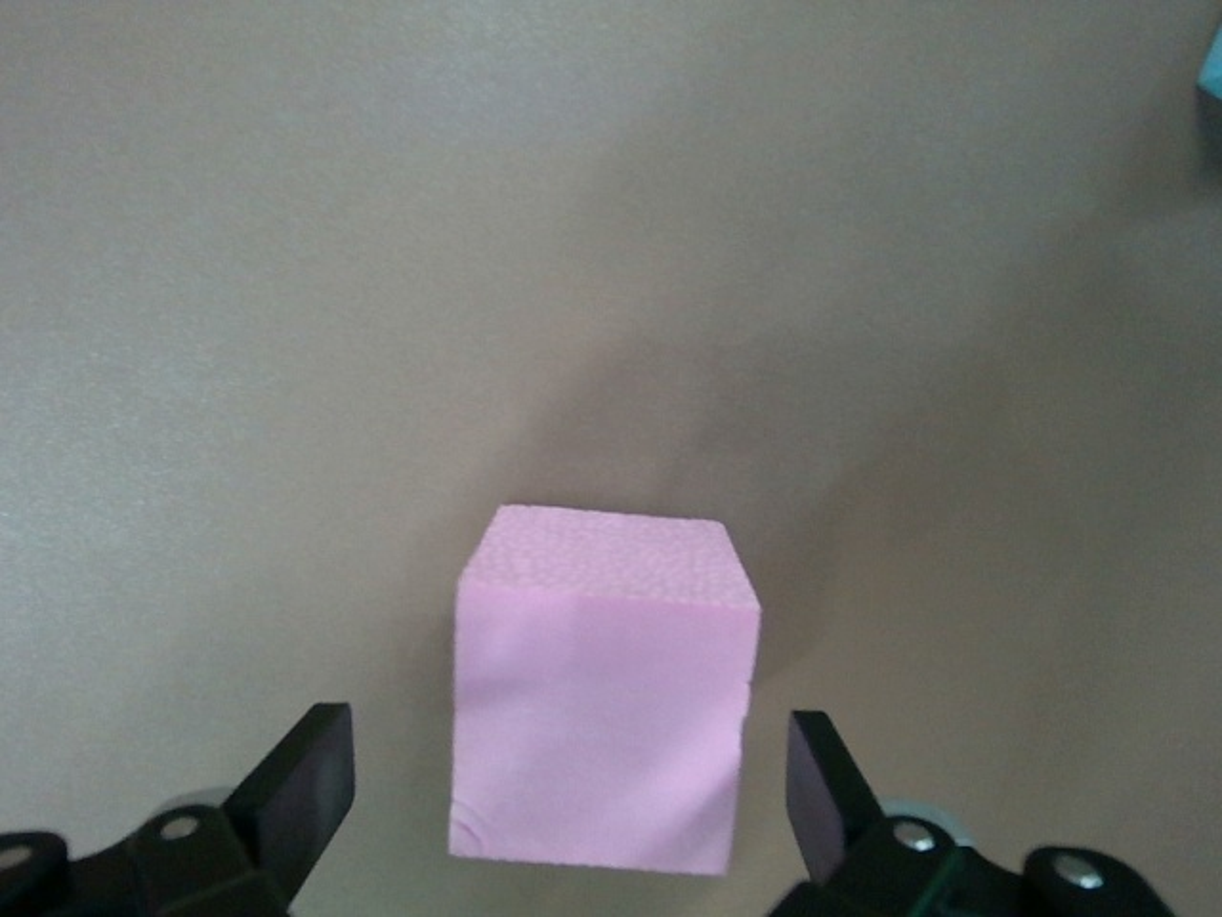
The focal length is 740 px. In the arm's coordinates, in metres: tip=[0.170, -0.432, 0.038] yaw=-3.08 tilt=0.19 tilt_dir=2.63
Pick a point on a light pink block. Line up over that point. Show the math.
Light pink block: pixel (602, 690)
Going straight down, the gripper lands at: (570, 746)
Offset right in the picture ≈ 0.005 m
Offset up in the picture ≈ 0.022 m
Picture right, in the arm's axes = (cos(yaw), sin(yaw)) = (cos(-3.08), sin(-3.08)) = (-0.998, -0.062)
Picture up, in the arm's axes = (-sin(yaw), cos(yaw)) = (0.062, -0.998)
Move = offset right × picture right + offset up × picture up = 0.005 × (-0.998, -0.062) + 0.022 × (0.062, -0.998) = (-0.004, -0.022) m
New position = tip + move = (0.170, -0.432) + (-0.004, -0.022) = (0.166, -0.454) m
Distance to move = √((-0.004)² + (-0.022)²) = 0.022 m
Lined up before the move (within 0.02 m)? 0.022 ≥ 0.02, so no
